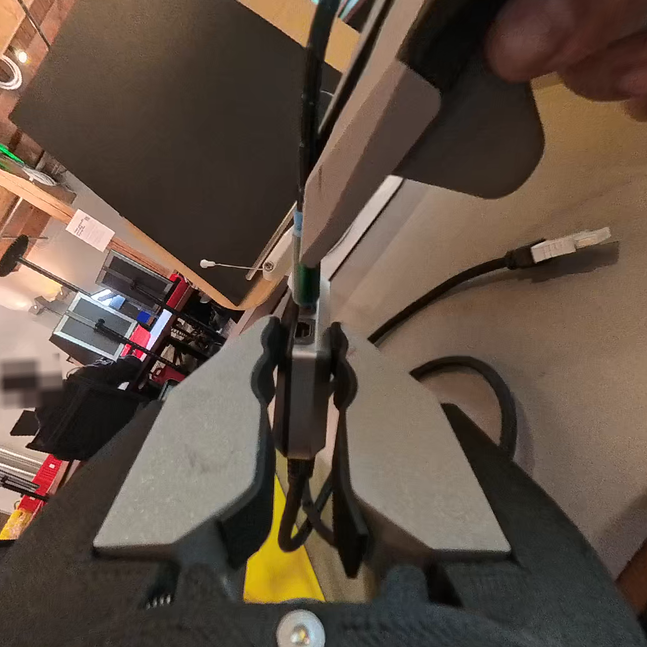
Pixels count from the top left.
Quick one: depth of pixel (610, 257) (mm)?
approx. 239 mm

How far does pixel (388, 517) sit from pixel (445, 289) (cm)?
approx. 28.1 cm

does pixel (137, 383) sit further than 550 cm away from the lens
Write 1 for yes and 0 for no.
0

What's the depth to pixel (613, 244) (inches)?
approx. 9.6 in

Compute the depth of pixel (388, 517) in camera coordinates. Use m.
approx. 0.066 m

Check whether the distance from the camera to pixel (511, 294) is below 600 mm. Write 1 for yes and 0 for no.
1

